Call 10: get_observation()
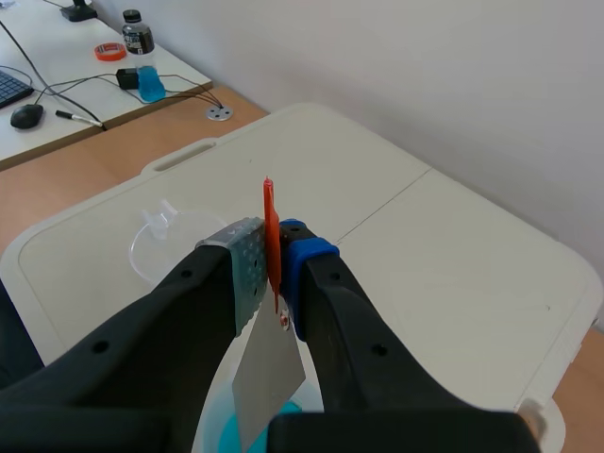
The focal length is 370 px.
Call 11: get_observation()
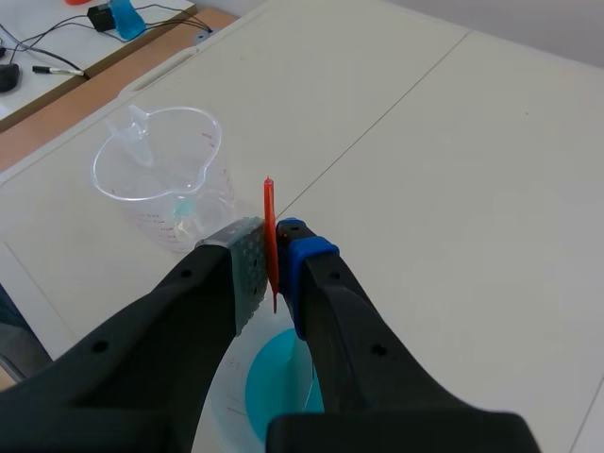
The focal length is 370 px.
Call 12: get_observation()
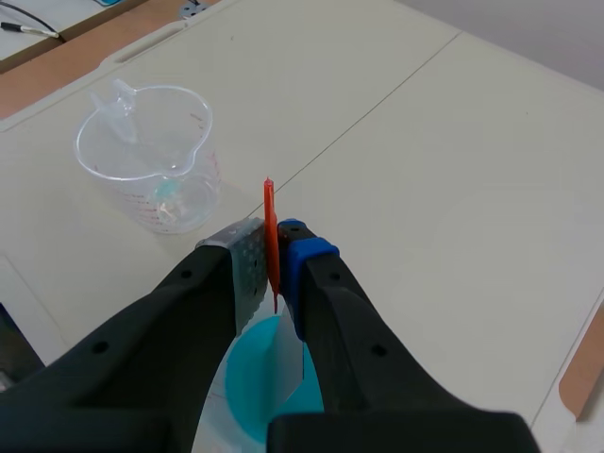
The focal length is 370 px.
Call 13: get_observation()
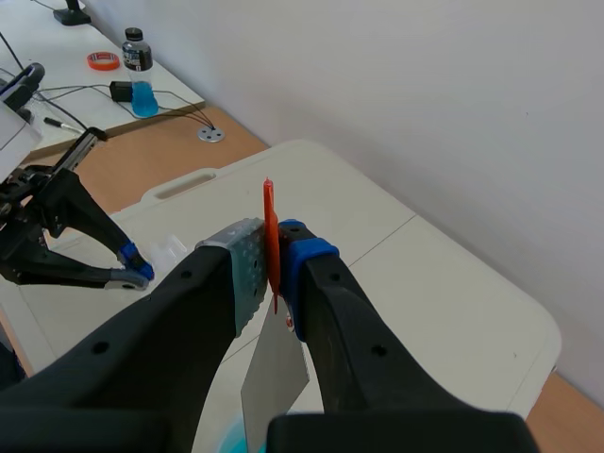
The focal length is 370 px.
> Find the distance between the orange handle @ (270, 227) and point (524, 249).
65.4 centimeters
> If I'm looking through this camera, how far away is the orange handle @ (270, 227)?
11.8 centimeters
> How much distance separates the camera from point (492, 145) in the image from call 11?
33.9 centimeters
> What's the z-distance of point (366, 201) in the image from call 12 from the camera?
32.9 centimeters
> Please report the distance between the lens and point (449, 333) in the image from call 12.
27.0 centimeters
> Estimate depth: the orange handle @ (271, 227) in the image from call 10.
11.8 centimeters
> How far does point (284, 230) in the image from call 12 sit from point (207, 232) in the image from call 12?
20.9 centimeters
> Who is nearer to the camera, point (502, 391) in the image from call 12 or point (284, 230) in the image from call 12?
Point (284, 230) in the image from call 12
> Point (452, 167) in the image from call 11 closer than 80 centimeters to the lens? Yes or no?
Yes
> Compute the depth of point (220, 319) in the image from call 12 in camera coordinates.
9.6 centimeters
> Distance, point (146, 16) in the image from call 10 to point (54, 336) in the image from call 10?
120.7 centimeters
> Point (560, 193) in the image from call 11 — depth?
30.4 centimeters
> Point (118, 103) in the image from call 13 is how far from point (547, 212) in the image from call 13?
109.0 centimeters
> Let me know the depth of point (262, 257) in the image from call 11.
12.3 centimeters
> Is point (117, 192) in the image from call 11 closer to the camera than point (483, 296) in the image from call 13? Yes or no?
Yes
